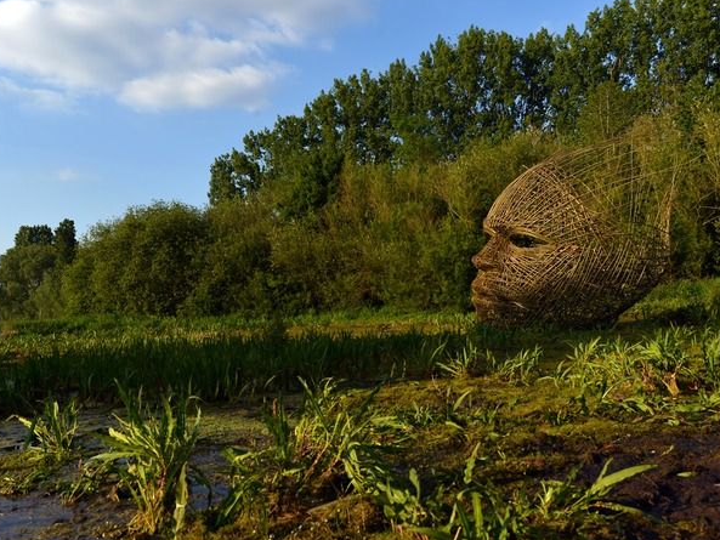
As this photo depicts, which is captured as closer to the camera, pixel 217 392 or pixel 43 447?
pixel 43 447

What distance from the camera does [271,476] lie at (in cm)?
207

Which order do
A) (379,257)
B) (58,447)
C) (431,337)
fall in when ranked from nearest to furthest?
(58,447) < (431,337) < (379,257)

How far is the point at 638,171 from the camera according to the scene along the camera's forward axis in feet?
62.3

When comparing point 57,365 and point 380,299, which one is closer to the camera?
point 57,365

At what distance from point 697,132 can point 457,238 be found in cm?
972

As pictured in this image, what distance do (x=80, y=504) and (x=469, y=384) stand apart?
2739 millimetres

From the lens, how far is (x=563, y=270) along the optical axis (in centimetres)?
814

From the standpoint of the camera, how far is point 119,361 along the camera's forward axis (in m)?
4.81

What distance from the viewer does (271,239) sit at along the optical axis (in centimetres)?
1967

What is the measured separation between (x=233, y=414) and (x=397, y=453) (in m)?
1.45

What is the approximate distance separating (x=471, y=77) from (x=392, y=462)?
140 feet

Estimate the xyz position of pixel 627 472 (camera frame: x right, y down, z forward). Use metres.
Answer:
(0.79, 0.60, 1.81)

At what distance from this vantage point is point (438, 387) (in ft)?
13.2

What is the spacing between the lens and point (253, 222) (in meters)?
24.4

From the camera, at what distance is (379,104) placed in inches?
1763

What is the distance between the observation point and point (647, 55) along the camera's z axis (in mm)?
37680

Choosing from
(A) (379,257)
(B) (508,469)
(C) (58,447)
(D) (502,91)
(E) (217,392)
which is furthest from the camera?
(D) (502,91)

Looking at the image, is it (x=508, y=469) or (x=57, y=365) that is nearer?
(x=508, y=469)

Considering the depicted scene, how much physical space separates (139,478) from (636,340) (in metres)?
6.11

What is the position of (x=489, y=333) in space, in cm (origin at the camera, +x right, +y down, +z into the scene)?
(154, 75, 728)

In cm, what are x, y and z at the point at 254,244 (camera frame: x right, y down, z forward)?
(-345, -83, 1986)

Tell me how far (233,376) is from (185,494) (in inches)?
99.3
